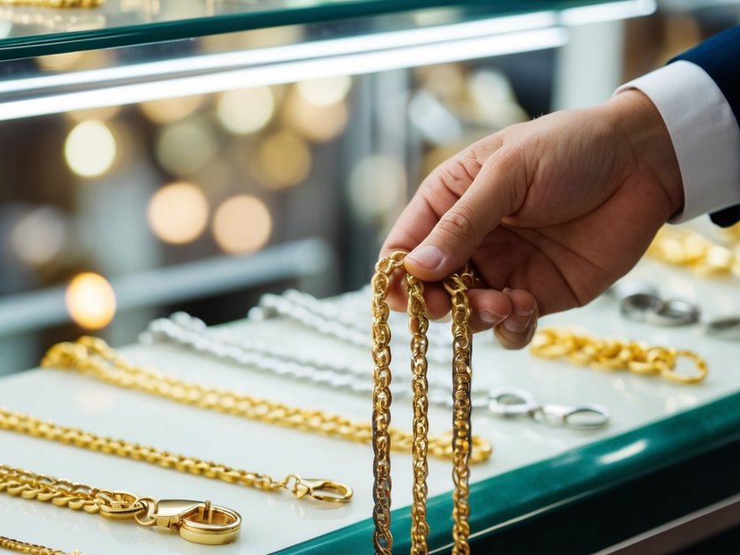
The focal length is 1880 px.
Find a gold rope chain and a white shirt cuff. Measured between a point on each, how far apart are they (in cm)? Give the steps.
Gold rope chain: pixel (231, 402), depth ≈ 90.4 cm
White shirt cuff: pixel (698, 136), depth ≈ 87.5 cm
Offset across the image ≈ 25.1 cm
Depth offset = 90.4 - 87.5 = 2.9 cm
Straight-line distance = sqrt(offset across the image^2 + depth offset^2) = sqrt(25.1^2 + 2.9^2) = 25.3 cm
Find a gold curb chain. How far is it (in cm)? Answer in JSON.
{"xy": [80, 438], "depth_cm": 85.6}
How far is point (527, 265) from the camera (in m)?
0.884
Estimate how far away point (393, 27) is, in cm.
85.5
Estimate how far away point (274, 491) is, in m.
0.813
